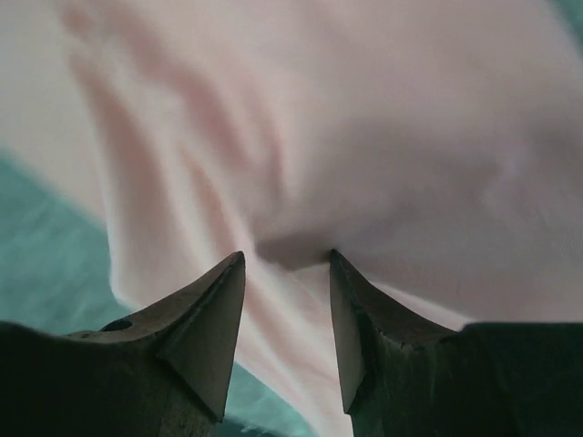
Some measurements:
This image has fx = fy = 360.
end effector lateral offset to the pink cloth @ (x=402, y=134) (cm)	right by 4
